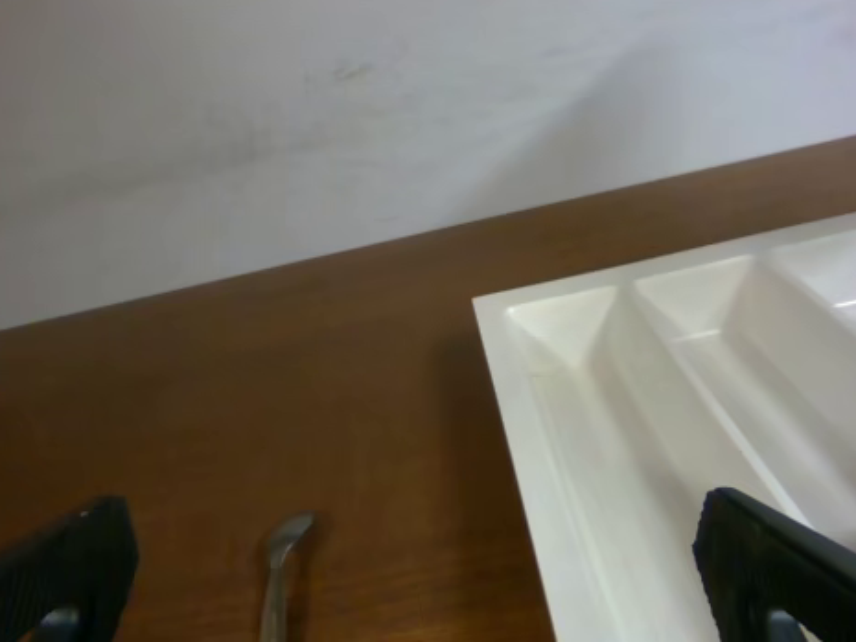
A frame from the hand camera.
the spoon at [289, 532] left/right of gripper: left
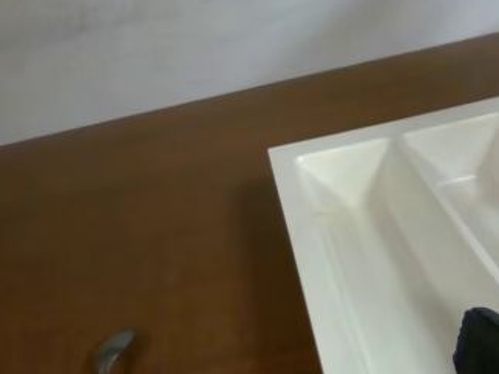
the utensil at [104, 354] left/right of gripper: left
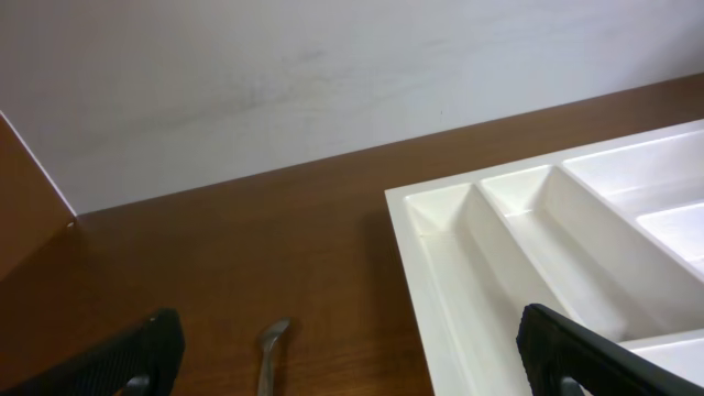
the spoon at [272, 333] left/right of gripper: left
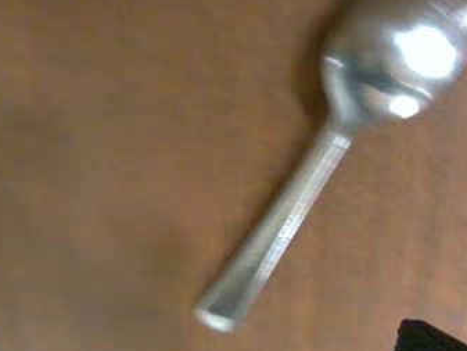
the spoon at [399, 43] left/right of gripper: right
